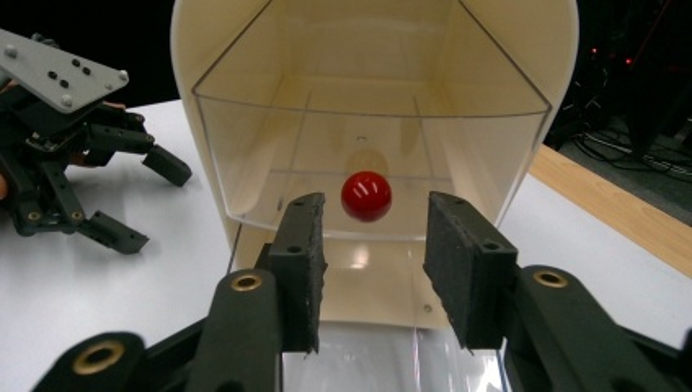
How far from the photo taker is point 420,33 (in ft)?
0.961

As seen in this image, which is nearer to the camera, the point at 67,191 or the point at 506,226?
the point at 67,191

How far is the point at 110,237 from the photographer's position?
0.253 meters

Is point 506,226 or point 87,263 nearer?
point 87,263

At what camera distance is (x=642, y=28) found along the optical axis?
1598mm

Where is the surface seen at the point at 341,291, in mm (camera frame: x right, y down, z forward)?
(-2, 62, 229)

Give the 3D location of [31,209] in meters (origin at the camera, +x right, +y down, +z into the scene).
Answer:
(-0.197, 0.009, 0.222)

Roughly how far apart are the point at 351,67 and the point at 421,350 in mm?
230

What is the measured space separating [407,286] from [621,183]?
1683mm

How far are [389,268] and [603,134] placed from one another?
1.989 m

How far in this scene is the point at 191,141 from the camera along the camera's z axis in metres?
0.394

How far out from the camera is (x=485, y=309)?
0.075m

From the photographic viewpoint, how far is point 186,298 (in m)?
0.246

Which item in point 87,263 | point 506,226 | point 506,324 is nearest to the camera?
point 506,324

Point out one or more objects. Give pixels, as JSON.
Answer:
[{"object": "small red knob", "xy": [364, 196]}]

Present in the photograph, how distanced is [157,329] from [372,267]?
14.6cm

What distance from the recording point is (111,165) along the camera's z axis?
35.8 cm

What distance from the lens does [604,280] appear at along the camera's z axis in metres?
0.268
